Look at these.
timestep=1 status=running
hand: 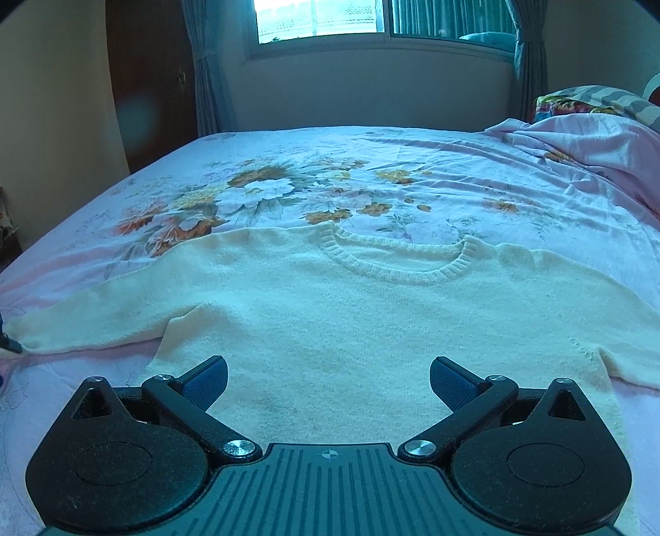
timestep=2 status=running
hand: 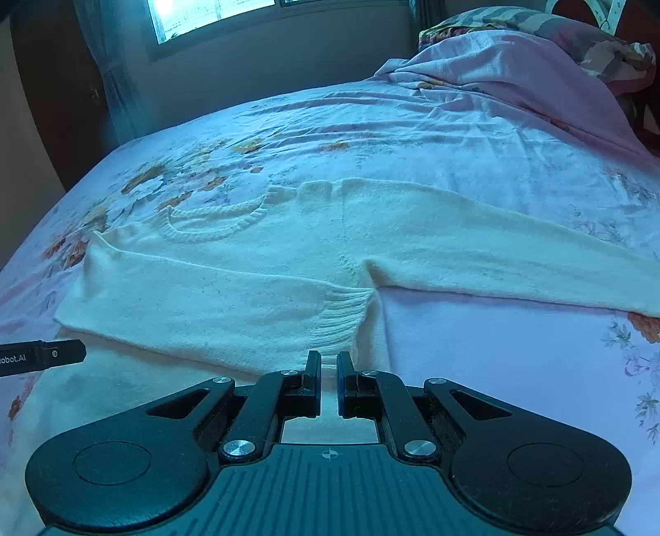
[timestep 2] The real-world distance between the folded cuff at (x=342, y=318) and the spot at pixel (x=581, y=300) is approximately 20.1 centimeters.
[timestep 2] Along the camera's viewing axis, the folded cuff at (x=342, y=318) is 21.9 centimeters out.
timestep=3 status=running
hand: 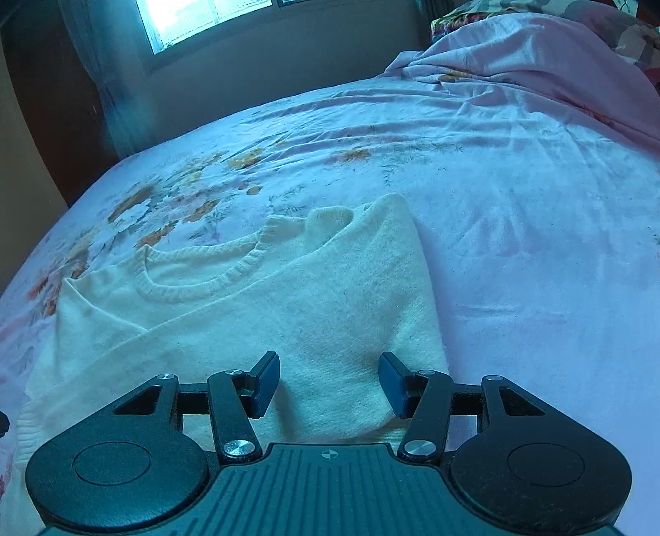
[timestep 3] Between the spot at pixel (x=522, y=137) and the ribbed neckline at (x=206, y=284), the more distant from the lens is the spot at pixel (x=522, y=137).
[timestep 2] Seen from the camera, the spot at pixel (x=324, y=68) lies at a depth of 143.8 centimeters.
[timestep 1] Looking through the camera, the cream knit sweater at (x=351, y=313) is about 25.0 centimeters away.
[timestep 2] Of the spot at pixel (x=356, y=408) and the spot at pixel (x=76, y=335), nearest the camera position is the spot at pixel (x=356, y=408).
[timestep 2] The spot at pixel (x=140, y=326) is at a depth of 24.7 centimeters.
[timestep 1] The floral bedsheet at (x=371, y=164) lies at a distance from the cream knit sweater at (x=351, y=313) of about 43.2 centimeters.
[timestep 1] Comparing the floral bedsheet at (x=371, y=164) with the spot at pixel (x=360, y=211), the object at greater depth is the floral bedsheet at (x=371, y=164).
